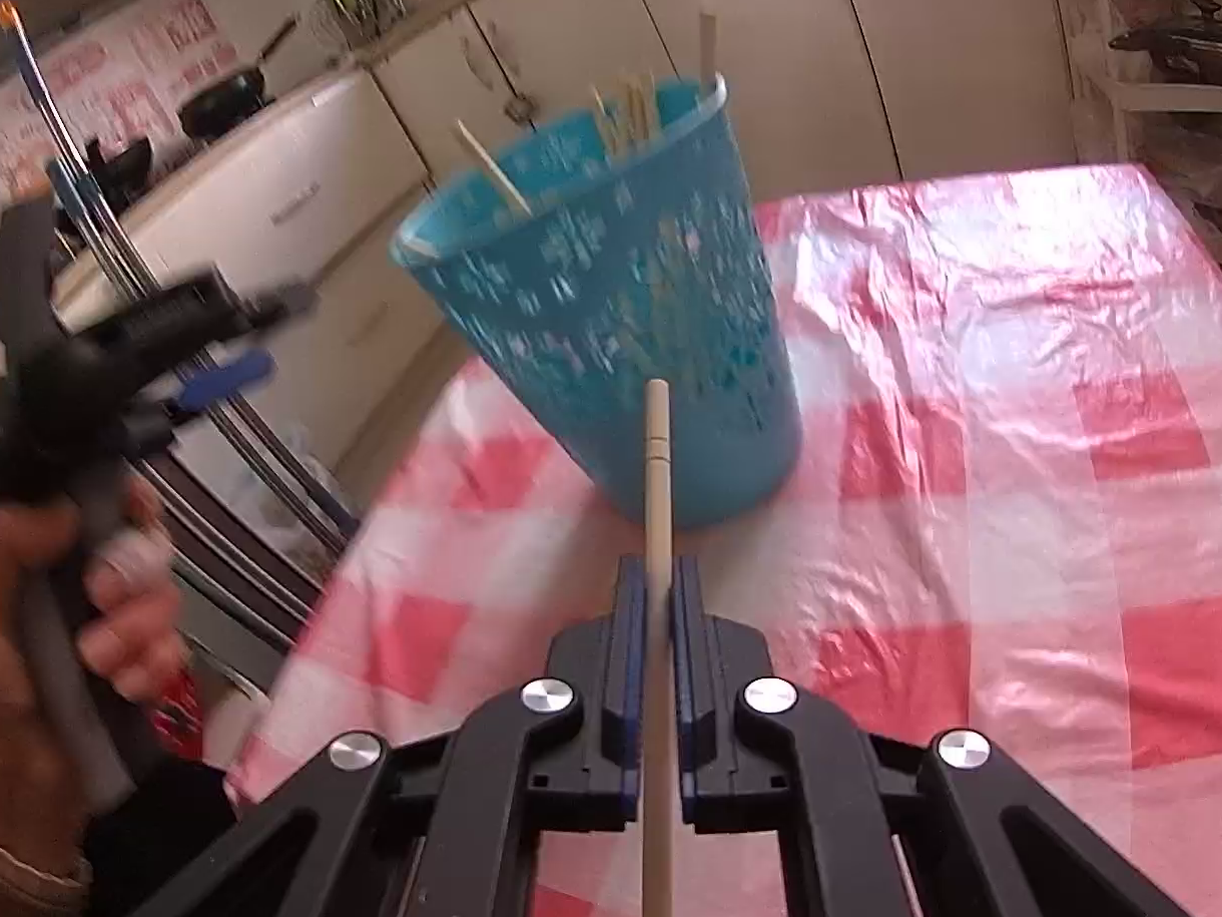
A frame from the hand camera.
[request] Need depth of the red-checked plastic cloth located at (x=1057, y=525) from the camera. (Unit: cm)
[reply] Its depth is about 19 cm.
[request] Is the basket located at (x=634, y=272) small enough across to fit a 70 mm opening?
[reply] No.
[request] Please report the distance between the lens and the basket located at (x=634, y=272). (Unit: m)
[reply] About 0.18 m from the camera.
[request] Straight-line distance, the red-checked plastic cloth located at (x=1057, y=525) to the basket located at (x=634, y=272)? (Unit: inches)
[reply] Estimated: 7 in.
